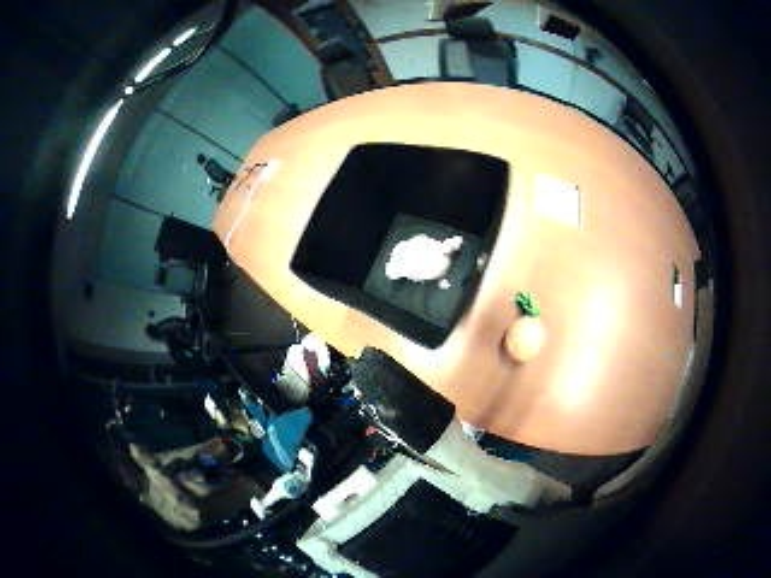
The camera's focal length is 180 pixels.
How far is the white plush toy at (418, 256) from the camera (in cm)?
44.4
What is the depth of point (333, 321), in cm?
57.7
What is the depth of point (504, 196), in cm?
18.9
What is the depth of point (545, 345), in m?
0.34
